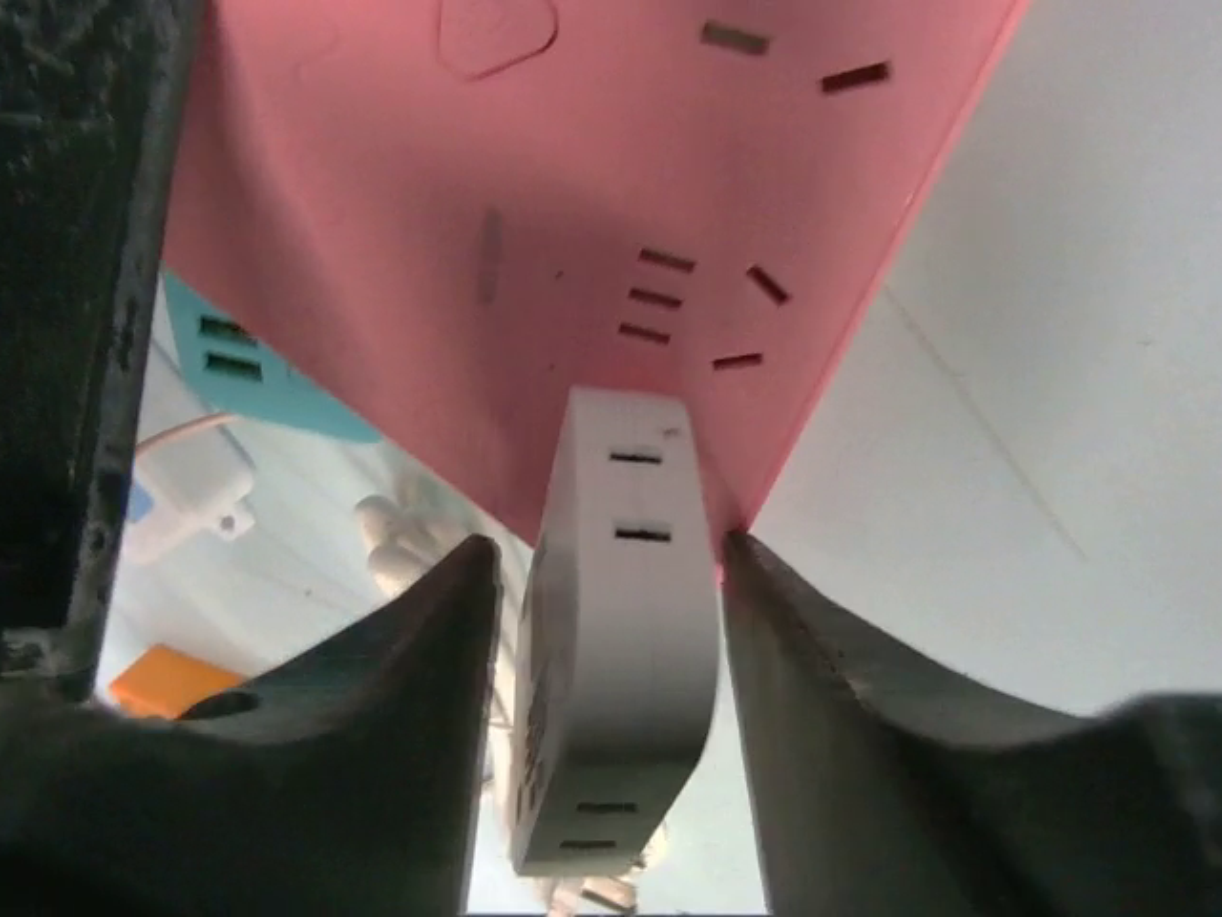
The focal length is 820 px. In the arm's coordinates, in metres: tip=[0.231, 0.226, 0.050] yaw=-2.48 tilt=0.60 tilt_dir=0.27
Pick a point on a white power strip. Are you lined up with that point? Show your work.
White power strip: pixel (617, 616)
Going straight down, the gripper lands at: (709, 449)
Error right in the picture ≈ 0.023 m, after correcting for the viewing angle (in raw pixels, the point is left of the landing spot)
Error up in the picture ≈ 0.033 m, after correcting for the viewing angle (in raw pixels, the point is below the landing spot)
Picture right, in the arm's axes = (cos(yaw), sin(yaw)) = (cos(-2.48), sin(-2.48)) = (-0.789, -0.614)
Picture up, in the arm's axes = (-sin(yaw), cos(yaw)) = (0.614, -0.789)
Move = error right · picture right + error up · picture up = 0.023 · (-0.789, -0.614) + 0.033 · (0.614, -0.789) = (0.002, -0.040) m
Target = tip + move = (0.231, 0.226) + (0.002, -0.040) = (0.233, 0.186) m
Length of the move = √(0.002² + (-0.040)²) = 0.040 m
Lined up (within 0.02 m)? 0.040 ≥ 0.02, so no
